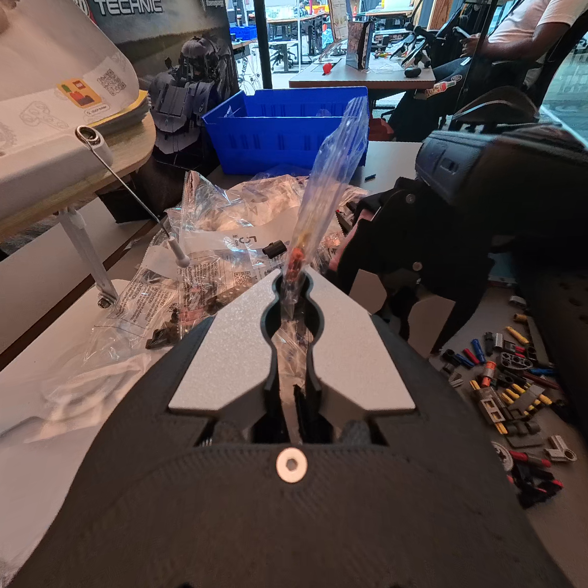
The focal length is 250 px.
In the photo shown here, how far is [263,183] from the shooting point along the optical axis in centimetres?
40.3

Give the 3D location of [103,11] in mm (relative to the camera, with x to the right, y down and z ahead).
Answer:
(-219, -325, 283)

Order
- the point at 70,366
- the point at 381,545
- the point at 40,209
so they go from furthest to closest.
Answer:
the point at 70,366 > the point at 40,209 > the point at 381,545

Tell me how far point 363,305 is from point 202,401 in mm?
134

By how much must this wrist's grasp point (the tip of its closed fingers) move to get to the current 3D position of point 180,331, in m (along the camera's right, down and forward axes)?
(-0.106, 0.051, 0.078)

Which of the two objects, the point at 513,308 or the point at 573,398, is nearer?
the point at 573,398

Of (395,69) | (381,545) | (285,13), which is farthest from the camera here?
(285,13)

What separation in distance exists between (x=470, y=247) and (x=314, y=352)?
0.134 meters

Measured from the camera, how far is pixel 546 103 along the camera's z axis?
2.894m

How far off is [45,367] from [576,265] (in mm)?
554

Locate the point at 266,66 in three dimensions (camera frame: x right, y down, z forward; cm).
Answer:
(-13.5, -112.4, 121.8)

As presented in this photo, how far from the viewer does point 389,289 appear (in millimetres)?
180

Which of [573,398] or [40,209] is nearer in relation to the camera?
[40,209]

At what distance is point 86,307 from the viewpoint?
0.950 feet

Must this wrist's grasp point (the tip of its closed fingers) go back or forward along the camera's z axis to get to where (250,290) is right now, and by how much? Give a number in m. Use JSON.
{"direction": "back", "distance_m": 0.042}

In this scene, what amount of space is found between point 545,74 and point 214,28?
1.730 m

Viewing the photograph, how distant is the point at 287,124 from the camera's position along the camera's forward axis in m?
0.410

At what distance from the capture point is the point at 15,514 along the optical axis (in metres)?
0.169

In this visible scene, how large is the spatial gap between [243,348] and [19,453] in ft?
0.826

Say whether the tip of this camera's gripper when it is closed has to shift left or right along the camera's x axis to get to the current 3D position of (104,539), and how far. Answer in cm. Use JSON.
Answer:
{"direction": "left", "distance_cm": 3.1}

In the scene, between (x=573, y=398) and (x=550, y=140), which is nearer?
(x=550, y=140)

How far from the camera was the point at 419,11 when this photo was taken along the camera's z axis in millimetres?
4203

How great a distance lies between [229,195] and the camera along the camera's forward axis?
0.350 metres

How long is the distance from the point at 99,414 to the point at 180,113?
0.459 meters

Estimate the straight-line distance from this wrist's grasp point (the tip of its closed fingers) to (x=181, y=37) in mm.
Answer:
493

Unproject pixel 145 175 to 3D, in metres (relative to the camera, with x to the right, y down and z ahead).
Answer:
(-0.227, -0.182, 0.377)

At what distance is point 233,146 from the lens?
1.512 ft
